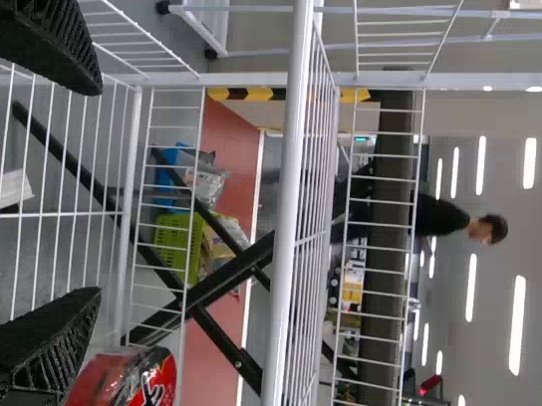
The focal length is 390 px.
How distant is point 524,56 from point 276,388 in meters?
1.492

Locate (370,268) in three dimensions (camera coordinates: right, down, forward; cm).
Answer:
(11.4, 7.5, 45.7)

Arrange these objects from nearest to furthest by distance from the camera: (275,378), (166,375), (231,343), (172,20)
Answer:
(275,378), (166,375), (231,343), (172,20)

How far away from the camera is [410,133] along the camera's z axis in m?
0.439

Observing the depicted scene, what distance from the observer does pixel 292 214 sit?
0.225 metres

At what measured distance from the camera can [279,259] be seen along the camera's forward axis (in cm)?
22.4

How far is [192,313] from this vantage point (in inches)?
26.25

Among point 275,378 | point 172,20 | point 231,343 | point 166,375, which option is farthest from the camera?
point 172,20

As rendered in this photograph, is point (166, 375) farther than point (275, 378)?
Yes

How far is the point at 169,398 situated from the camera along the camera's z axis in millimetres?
455

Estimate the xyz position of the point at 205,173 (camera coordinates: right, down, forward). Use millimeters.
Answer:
(-224, -101, 1336)

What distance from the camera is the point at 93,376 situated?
1.214 ft

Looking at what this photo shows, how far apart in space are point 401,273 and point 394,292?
0.90 inches

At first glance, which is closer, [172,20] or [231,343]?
[231,343]

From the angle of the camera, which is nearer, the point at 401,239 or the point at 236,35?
the point at 401,239

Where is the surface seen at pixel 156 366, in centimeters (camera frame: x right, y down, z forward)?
(-12.3, 17.7, 42.3)

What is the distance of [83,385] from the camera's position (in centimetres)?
36.4

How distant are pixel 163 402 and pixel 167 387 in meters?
0.017

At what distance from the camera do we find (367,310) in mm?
453

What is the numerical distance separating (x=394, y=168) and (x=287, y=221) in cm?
26.1

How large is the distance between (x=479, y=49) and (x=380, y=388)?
1301mm

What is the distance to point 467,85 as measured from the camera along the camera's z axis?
1.416ft

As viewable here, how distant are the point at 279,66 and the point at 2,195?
4.032ft
